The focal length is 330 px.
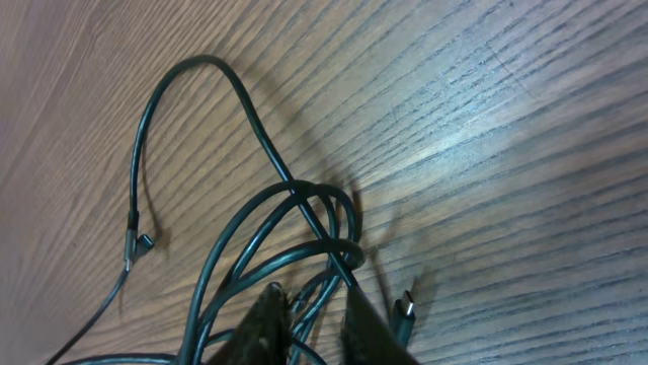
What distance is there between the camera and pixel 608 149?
11.3 centimetres

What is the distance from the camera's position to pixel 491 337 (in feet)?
0.460

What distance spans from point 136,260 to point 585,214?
291mm

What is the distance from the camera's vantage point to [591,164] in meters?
0.116

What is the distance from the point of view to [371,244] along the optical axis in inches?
6.40

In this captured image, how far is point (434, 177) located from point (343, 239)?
0.159 feet

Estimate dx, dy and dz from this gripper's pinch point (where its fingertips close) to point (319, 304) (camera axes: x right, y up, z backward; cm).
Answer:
(-0.1, -3.0, -7.8)

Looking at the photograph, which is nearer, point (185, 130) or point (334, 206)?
point (334, 206)

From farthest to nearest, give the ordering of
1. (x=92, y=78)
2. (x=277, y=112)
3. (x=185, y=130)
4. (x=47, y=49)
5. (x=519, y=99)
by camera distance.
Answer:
(x=47, y=49)
(x=92, y=78)
(x=185, y=130)
(x=277, y=112)
(x=519, y=99)

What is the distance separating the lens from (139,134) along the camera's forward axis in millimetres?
236

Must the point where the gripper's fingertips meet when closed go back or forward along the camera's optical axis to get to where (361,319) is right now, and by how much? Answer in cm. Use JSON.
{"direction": "back", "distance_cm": 2.4}

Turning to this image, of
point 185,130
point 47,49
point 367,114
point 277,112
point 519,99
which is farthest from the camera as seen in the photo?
point 47,49

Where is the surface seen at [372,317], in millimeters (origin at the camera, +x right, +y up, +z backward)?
(11, -30, -72)

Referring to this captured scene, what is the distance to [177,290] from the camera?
24.6cm

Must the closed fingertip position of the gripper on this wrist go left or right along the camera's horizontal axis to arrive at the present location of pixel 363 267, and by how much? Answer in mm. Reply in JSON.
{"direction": "right", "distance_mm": 22}

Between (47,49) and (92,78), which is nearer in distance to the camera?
(92,78)

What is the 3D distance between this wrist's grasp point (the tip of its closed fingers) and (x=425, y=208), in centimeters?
7.4

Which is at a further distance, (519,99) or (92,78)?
(92,78)

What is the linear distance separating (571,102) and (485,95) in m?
0.028

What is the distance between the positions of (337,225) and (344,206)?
0.015 m

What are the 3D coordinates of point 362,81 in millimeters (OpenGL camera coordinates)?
(19, 46, -154)

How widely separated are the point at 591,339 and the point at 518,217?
0.168ft

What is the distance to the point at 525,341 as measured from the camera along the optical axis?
5.27 inches

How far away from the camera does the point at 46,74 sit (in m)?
0.308

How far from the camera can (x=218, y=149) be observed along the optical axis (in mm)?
206

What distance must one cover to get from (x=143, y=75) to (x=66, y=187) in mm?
165

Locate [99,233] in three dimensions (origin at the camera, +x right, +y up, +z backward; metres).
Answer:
(-0.200, -0.048, -0.294)
